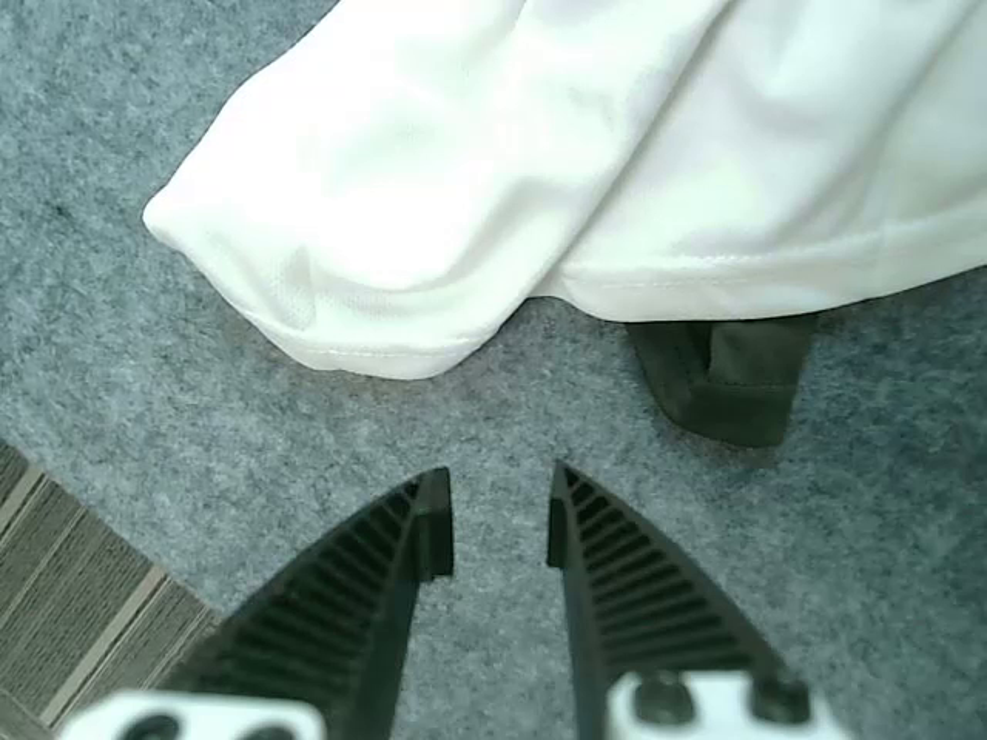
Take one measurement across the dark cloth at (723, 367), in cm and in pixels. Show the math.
Physical span: about 3.3 cm
Edge pixels: (721, 323), (728, 443)
Span in the image = sqrt((728 - 721)^2 + (443 - 323)^2) = 120 px
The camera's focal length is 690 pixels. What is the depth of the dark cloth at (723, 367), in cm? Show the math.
Distance from the camera = focal length * physical span / span in the image = 690 * 3.3 / 120 = 19.0 cm
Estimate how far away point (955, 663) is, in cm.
19.7
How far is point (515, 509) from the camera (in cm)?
21.2
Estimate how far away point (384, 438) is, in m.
0.215
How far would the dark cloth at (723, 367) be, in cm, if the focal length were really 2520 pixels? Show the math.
Distance from the camera = focal length * physical span / span in the image = 2520 * 3.3 / 120 = 69.3 cm
